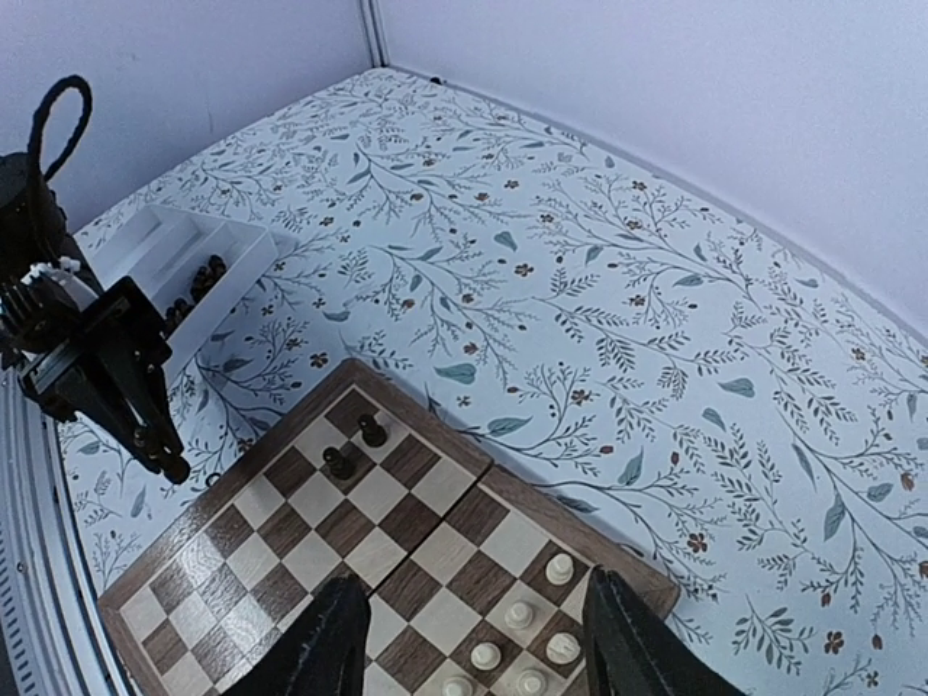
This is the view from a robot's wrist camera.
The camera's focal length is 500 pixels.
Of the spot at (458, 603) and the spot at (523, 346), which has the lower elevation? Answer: the spot at (523, 346)
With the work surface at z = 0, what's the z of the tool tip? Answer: approx. 0.211 m
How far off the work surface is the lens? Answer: approx. 0.316 m
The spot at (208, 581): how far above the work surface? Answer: approx. 0.025 m
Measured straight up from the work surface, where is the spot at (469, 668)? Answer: approx. 0.025 m
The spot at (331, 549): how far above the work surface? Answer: approx. 0.026 m
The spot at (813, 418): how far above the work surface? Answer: approx. 0.000 m
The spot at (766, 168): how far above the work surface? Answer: approx. 0.054 m
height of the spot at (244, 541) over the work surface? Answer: approx. 0.025 m
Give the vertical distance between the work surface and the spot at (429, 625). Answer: approx. 0.026 m
